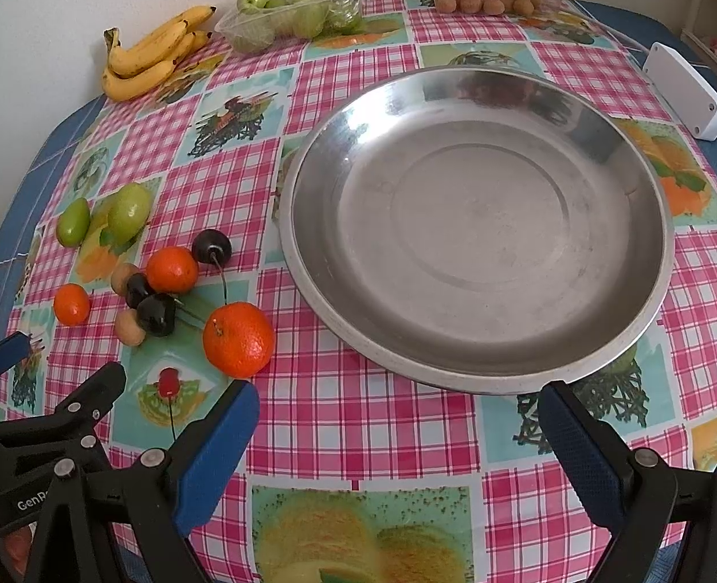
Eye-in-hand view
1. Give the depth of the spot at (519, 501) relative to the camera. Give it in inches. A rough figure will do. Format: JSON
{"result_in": 5}
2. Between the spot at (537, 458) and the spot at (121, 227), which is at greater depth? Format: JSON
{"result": "spot at (121, 227)"}
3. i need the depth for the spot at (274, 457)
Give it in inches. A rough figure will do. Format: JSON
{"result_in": 7}
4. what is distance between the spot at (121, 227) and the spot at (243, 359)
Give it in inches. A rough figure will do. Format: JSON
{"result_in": 7}
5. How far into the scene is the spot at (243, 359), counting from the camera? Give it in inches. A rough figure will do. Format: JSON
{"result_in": 7}
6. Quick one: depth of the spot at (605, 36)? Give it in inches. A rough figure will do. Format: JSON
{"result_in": 11}
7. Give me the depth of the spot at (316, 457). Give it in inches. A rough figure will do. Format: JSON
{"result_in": 7}
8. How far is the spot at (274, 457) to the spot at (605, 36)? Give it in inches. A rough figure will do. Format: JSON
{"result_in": 21}
